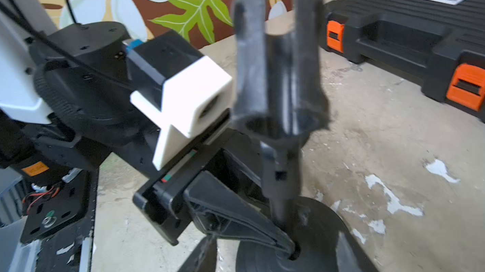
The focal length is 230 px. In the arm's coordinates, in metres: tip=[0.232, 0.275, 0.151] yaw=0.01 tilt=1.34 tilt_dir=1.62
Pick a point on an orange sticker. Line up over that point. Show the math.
Orange sticker: at (35, 168)
Going straight down, the gripper lands: below the image
Error right in the image ≈ -0.341 m
Error up in the image ≈ 0.153 m
Image right, in the arm's axes = (cos(yaw), sin(yaw)) = (cos(0.01), sin(0.01)) = (1.000, 0.010)
Image up, in the arm's axes = (-sin(yaw), cos(yaw)) = (-0.010, 1.000)
Move = error right * image right + error up * image up = -0.341 * (1.000, 0.010) + 0.153 * (-0.010, 1.000) = (-0.343, 0.150) m
Goal = tip + move = (0.232, 0.275) + (-0.343, 0.150) = (-0.111, 0.425) m
Length of the move = sqrt((-0.343)^2 + 0.150^2) = 0.374 m
Lined up to begin with (within 0.02 m)? 0.374 >= 0.02, so no
